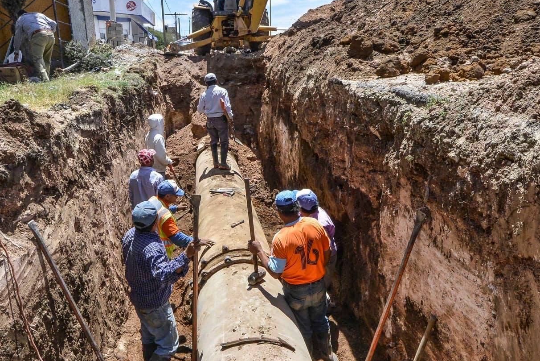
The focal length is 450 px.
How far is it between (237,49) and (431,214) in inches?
450

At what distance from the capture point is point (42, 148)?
4.63 m

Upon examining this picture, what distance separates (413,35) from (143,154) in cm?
411

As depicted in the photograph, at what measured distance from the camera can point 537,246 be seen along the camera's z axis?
2.71 m

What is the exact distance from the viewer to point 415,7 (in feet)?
24.3

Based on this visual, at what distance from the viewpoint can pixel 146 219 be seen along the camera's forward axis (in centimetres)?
417

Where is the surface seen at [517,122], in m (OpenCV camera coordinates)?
(1.64, -0.38, 3.10)

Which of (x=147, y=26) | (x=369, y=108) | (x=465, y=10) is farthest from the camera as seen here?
(x=147, y=26)

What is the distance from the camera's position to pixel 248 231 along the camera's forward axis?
5993 millimetres

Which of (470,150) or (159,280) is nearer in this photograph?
(470,150)

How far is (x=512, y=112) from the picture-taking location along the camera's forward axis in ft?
10.7

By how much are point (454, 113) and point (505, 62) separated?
1438 mm

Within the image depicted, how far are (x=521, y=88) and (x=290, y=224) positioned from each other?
227cm

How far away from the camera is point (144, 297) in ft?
14.2

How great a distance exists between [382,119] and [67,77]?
762 cm

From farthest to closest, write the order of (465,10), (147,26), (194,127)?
(147,26) → (194,127) → (465,10)

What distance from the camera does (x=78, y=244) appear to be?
4988mm

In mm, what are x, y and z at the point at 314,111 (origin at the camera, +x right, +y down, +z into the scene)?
(674, -1054, 6965)

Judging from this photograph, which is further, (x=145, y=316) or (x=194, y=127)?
(x=194, y=127)

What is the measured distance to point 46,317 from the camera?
396 cm

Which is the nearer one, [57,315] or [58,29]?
[57,315]

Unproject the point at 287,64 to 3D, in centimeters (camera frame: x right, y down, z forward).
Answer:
(35, -244, 956)

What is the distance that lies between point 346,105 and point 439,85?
4.45 ft
